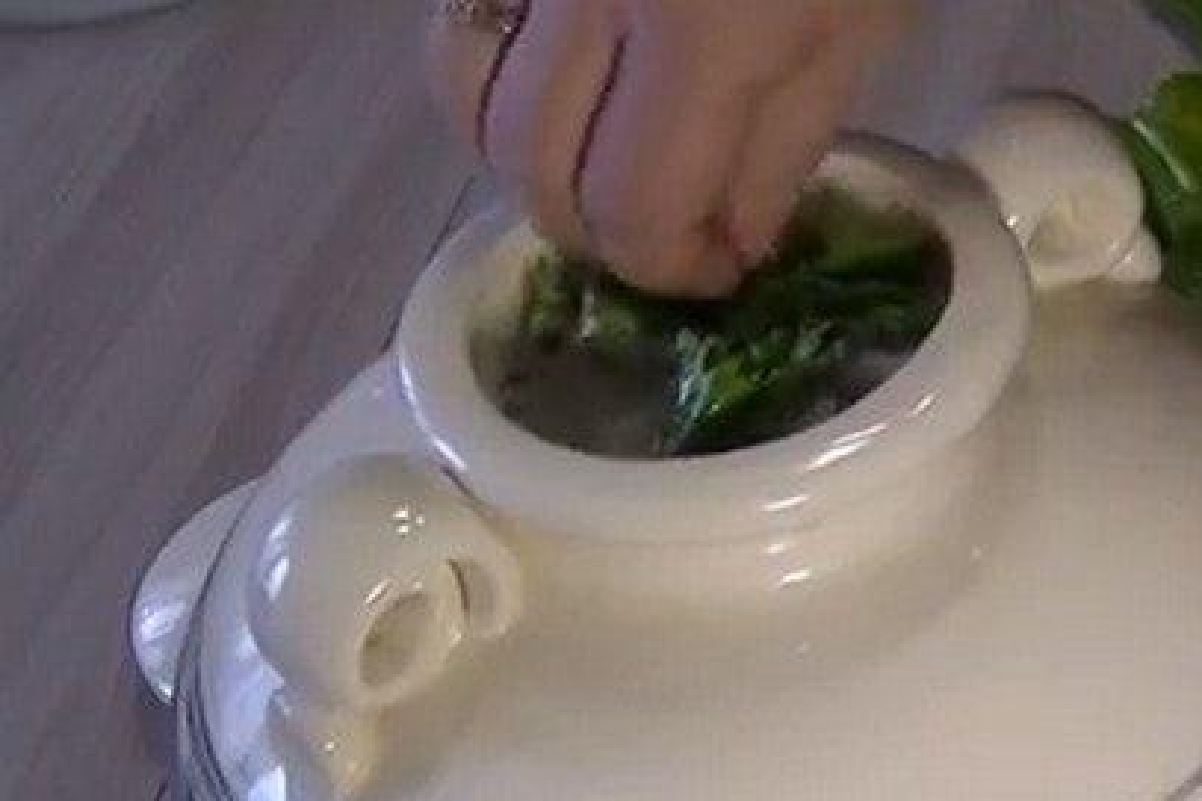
Let me know the depth of the pot rim at (736, 474). Roughly is fine. Say it as you would aloud.
=> eight hundred eighty-two millimetres
How far does the pot handle at (370, 604) lie from the point of view of this shot? Roughly is fine. Say it as you would aloud.
=> eight hundred eighty-five millimetres
Any idea how far the pot handle at (370, 604) is from the pot rim at (736, 474)? Roughly is fine. Say it as you would aloud.
=> seventy-three millimetres
